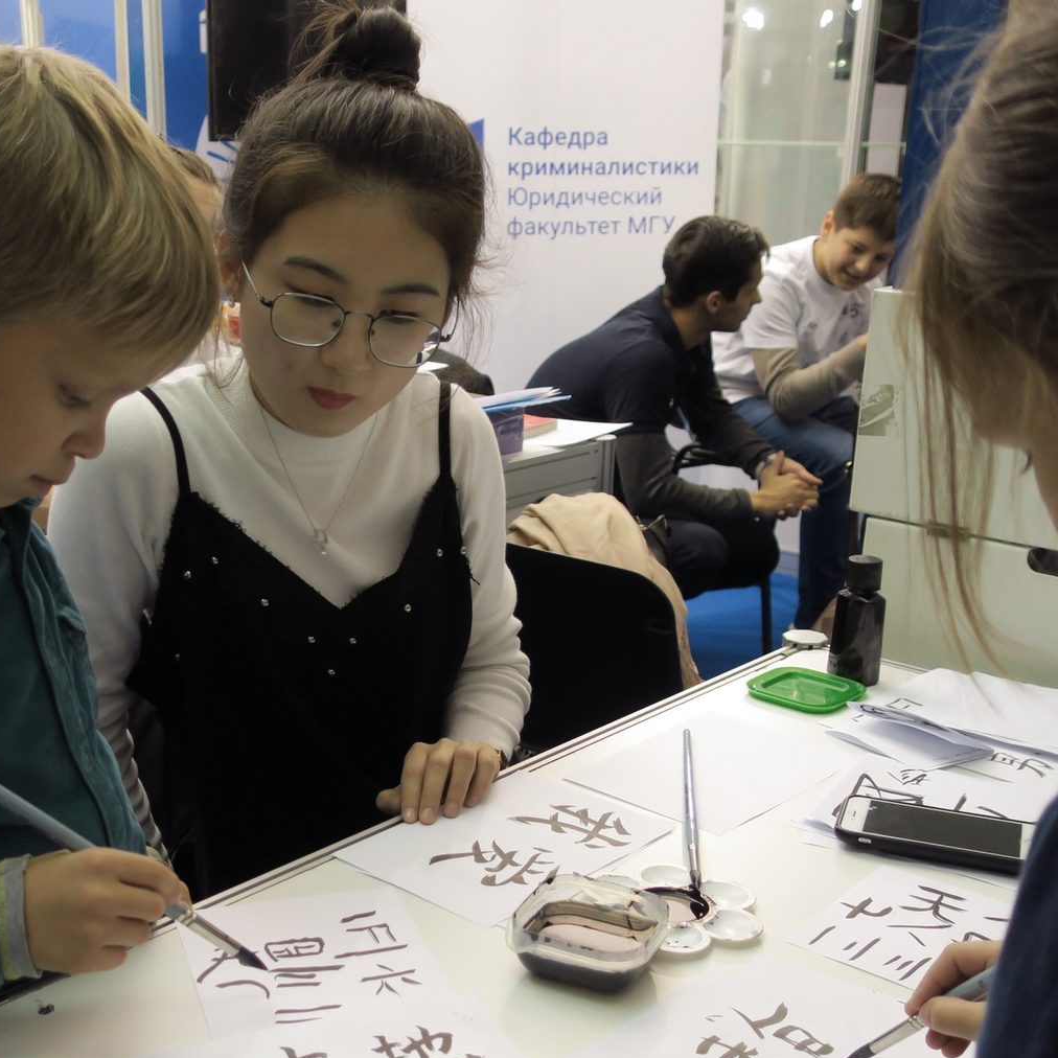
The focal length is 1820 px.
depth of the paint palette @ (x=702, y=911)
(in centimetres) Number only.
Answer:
112
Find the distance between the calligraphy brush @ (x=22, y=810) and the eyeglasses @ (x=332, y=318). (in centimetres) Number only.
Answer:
49
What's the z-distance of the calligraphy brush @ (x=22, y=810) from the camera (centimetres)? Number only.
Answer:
96
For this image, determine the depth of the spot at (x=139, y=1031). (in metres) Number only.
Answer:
1.01
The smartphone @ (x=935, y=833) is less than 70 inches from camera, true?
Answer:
yes
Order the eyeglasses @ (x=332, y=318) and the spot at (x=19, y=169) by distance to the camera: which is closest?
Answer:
spot at (x=19, y=169)
